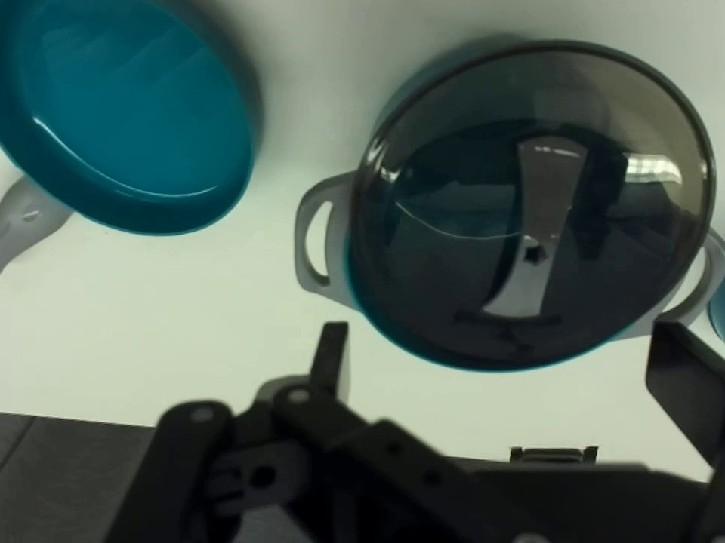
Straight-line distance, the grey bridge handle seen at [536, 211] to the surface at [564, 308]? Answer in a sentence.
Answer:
I get 39 millimeters.
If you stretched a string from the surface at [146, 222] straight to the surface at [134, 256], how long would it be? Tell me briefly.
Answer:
~50 millimeters
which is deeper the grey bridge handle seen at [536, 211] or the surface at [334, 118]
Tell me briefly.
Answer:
Probably the surface at [334, 118].
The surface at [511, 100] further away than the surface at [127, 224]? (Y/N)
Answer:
N
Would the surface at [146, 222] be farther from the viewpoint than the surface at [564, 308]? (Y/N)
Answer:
Y
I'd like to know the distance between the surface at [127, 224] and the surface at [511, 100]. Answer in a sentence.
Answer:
It comes to 199 millimeters.
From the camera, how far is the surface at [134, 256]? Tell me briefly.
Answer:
Depth: 321 millimeters.
